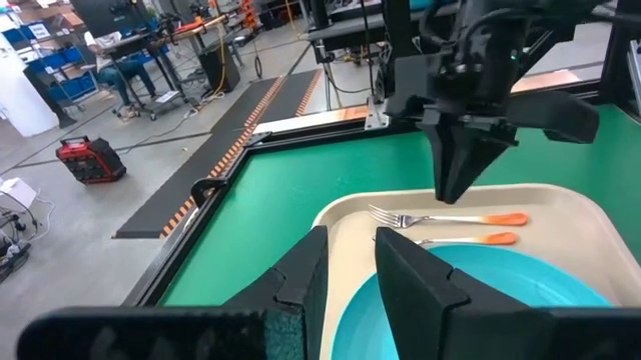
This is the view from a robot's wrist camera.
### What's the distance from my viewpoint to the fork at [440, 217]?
1.6 feet.

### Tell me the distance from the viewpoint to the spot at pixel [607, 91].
2.1 feet.

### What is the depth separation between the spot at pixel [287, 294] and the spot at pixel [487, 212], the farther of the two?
1.4 feet.

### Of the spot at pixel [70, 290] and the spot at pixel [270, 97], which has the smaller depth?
The spot at pixel [70, 290].

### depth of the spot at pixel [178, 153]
12.1 feet.

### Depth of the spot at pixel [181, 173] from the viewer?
10.7 feet.

